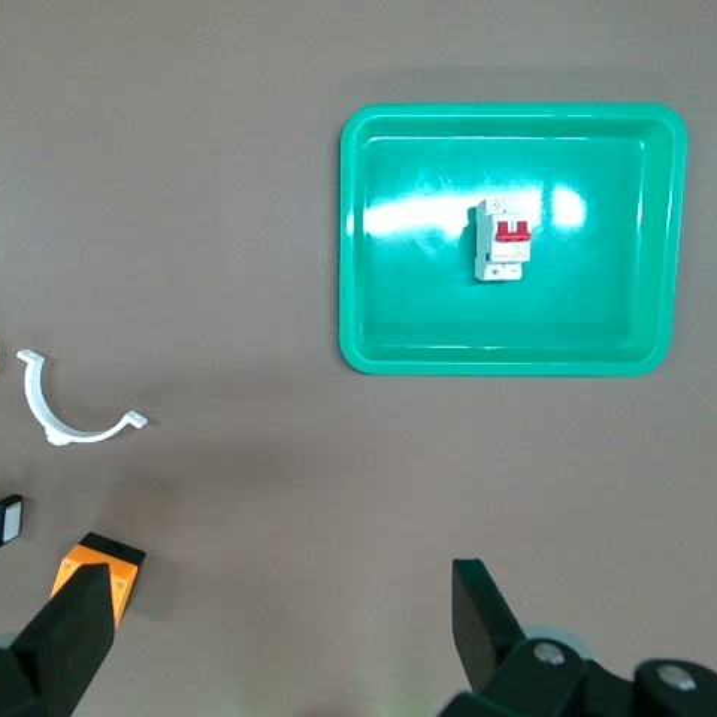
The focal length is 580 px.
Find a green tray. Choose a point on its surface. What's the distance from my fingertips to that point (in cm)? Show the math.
Where the fingertips would meet: at (282, 571), depth ≈ 16.4 cm
Green tray: at (596, 171), depth ≈ 58.1 cm
Forward = object depth - fingertip depth = 58.1 - 16.4 = 41.7 cm
Right of the fingertips ≈ 29.0 cm
Down from the fingertips ≈ -25.2 cm
Straight-line distance = √(forward² + right² + down²) = √(41.7² + 29.0² + (-25.2)²) = 56.7 cm
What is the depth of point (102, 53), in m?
0.581
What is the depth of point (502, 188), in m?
0.587
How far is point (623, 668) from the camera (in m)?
0.654
